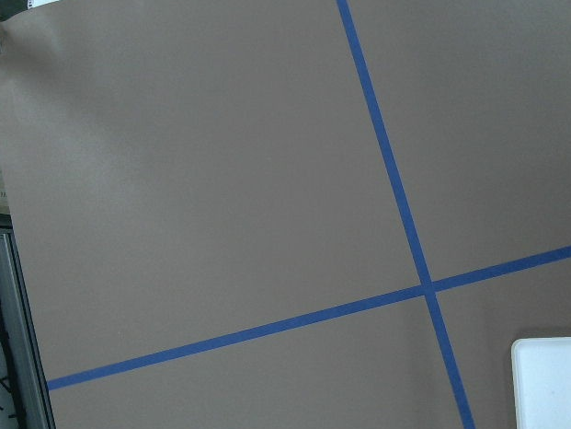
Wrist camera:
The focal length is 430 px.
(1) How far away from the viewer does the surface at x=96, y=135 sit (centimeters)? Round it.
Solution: 46 cm.
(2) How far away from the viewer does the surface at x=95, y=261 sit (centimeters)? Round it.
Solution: 44 cm.
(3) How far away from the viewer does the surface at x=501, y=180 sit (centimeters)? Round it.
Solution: 40 cm.
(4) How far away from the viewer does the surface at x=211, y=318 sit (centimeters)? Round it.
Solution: 43 cm.
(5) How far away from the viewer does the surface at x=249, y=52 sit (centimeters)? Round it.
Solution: 44 cm.
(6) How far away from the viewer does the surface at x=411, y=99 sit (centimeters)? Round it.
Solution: 42 cm.
